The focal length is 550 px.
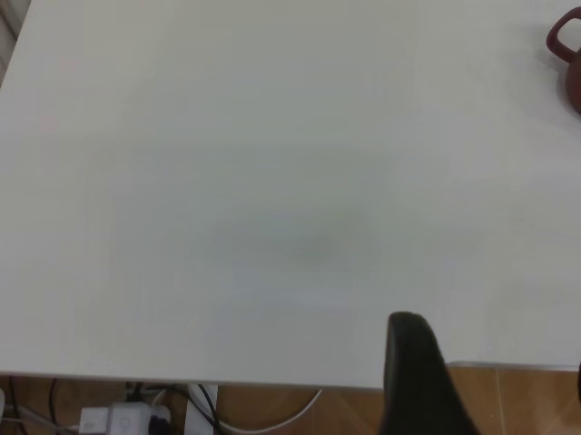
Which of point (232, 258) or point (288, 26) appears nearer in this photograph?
point (232, 258)

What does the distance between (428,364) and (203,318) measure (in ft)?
1.28

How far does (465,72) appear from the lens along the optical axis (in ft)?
1.92

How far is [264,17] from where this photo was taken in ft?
2.02

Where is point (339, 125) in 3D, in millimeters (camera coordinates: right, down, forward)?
(42, -99, 556)

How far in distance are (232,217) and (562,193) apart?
12.16 inches

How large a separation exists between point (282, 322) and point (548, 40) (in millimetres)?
394

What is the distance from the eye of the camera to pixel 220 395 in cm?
120.6

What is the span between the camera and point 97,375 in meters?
0.45

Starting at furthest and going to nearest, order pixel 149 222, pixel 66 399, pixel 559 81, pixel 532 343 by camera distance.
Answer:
1. pixel 66 399
2. pixel 559 81
3. pixel 149 222
4. pixel 532 343

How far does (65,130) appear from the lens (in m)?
0.55

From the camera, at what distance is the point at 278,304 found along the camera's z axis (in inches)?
18.83

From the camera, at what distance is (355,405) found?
1.20 metres

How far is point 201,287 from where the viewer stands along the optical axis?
484mm

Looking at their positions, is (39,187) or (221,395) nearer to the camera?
(39,187)

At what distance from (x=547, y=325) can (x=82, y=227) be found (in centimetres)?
41.6

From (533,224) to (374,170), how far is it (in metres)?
0.15

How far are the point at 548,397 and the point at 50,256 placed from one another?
1084 mm

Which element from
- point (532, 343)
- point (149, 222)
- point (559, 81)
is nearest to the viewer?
point (532, 343)

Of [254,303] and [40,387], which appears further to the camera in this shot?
[40,387]

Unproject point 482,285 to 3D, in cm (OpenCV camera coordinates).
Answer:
(16.2, 5.4, 48.7)

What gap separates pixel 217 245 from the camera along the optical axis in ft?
1.64

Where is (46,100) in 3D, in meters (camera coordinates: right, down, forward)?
(-0.252, -0.125, 0.566)
